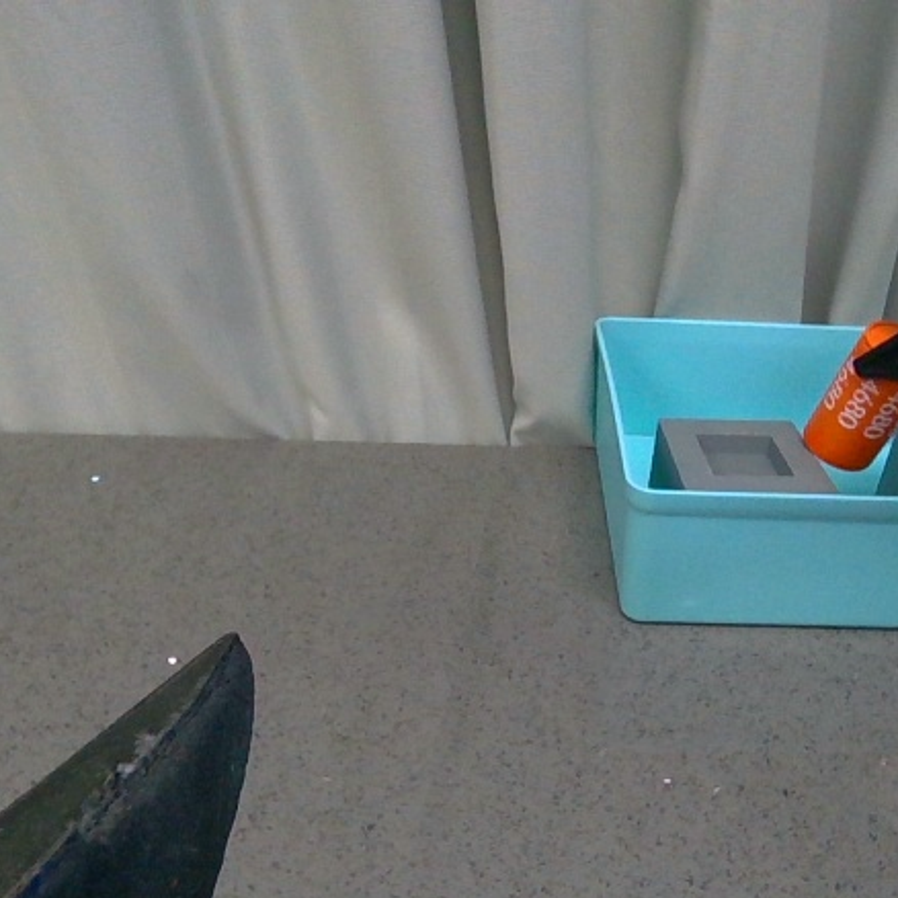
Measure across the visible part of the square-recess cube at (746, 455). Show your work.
Physical size ≈ 9.5 cm
Edges: (655, 454), (815, 457)
Size in the image = √((815 − 655)² + (457 − 454)²) = 160 px
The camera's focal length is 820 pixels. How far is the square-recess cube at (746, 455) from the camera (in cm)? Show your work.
Distance = focal length × physical size / size in the image = 820 × 9.5 / 160 = 48.7 cm
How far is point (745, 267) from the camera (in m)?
0.592
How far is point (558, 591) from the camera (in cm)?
51.4
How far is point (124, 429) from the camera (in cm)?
66.0
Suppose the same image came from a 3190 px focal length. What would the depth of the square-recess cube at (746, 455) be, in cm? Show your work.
Distance = focal length × physical size / size in the image = 3190 × 9.5 / 160 = 189.4 cm
